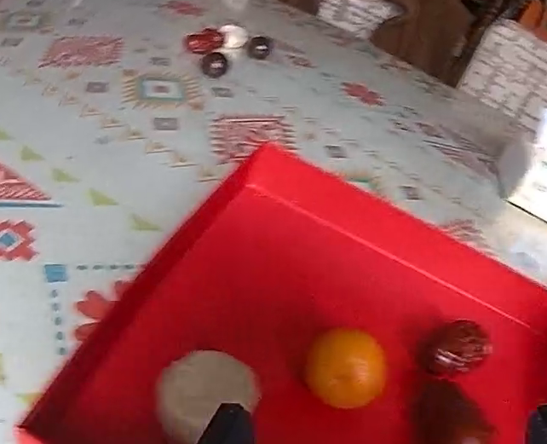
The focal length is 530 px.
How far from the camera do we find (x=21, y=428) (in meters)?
0.146

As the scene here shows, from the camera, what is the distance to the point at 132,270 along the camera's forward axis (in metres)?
0.261

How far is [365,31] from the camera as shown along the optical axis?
0.925 m

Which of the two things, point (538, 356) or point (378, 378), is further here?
point (538, 356)

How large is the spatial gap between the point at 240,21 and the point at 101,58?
9.78 inches

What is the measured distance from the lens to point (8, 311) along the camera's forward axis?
21.7 centimetres

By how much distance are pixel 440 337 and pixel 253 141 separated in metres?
0.213

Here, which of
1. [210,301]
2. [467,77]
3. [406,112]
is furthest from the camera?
[467,77]

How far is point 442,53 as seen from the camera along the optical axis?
923mm

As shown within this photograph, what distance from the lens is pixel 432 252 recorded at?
0.324 metres

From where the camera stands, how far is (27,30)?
43.6cm

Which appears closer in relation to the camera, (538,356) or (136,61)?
(538,356)

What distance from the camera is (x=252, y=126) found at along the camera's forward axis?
1.380 feet

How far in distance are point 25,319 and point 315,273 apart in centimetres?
16.2

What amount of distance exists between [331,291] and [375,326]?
32 mm

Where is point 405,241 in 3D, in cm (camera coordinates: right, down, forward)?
(8.4, 1.2, 32.7)

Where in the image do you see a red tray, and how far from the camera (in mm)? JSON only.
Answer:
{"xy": [308, 246], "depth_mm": 317}

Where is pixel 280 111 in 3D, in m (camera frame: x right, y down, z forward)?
(0.004, -0.098, 0.459)
